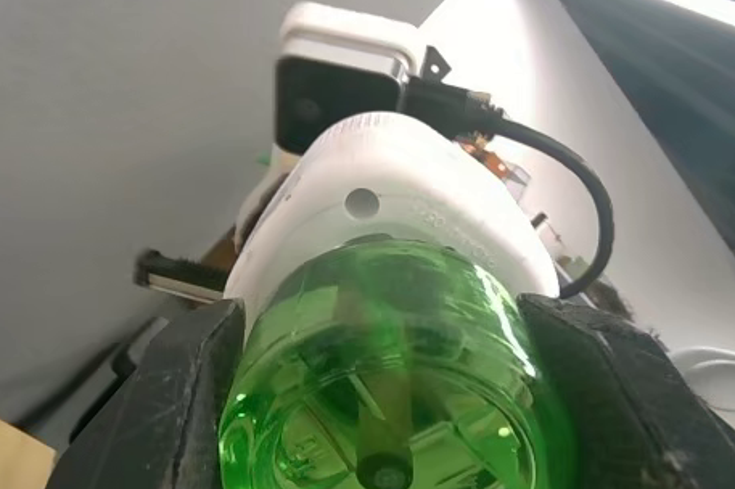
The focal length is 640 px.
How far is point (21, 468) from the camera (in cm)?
49.8
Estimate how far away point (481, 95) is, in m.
0.201
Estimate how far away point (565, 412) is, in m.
0.082
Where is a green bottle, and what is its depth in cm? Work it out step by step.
Position in the image: (396, 435)
Edge pixels: (240, 368), (571, 478)
Apparent size = sqrt((571 - 240)^2 + (478 - 368)^2) = 349 px
Actual size: about 4.4 cm
Depth = focal length * actual size / apparent size = 640 * 4.4 / 349 = 8.1 cm
